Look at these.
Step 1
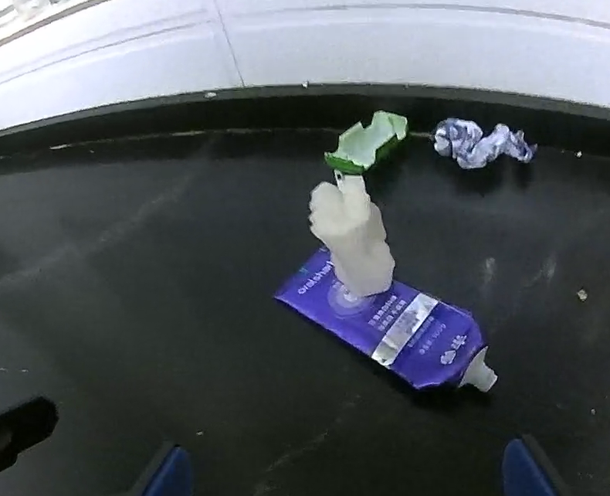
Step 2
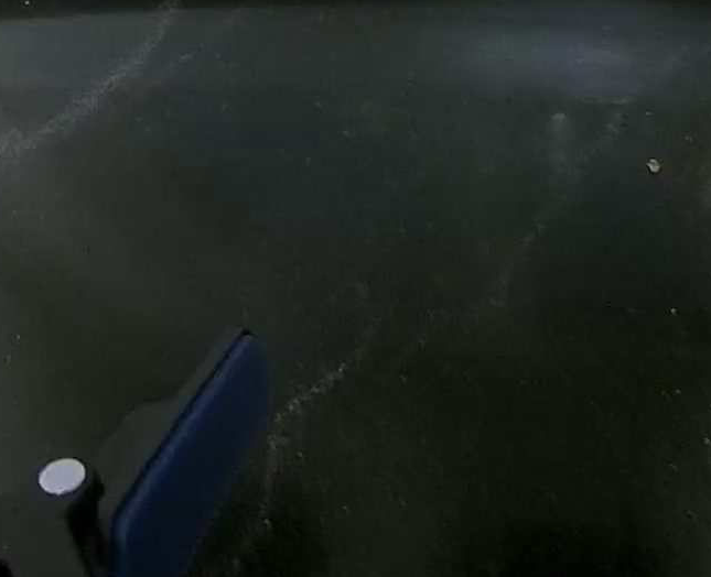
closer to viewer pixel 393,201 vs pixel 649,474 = pixel 649,474
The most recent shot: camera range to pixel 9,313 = 0.38 meters
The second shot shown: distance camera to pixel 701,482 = 0.25 meters
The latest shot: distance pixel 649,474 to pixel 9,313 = 0.35 meters
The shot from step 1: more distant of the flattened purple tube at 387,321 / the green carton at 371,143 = the green carton
